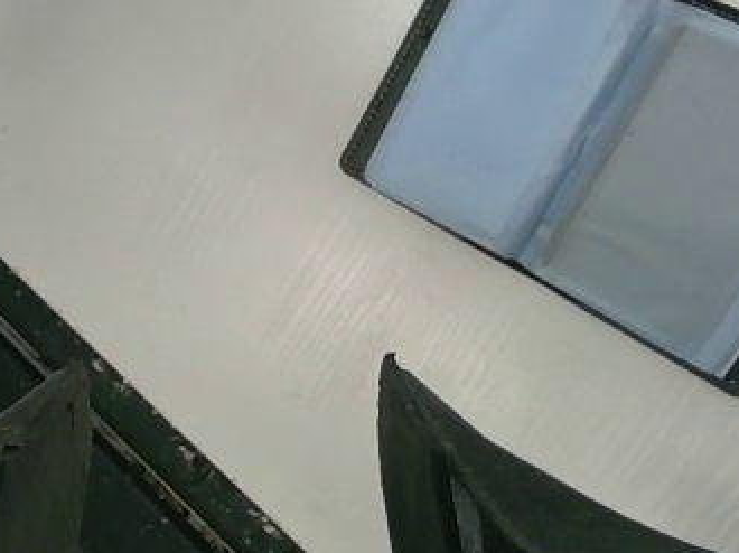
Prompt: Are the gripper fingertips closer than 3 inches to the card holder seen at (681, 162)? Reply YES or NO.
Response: NO.

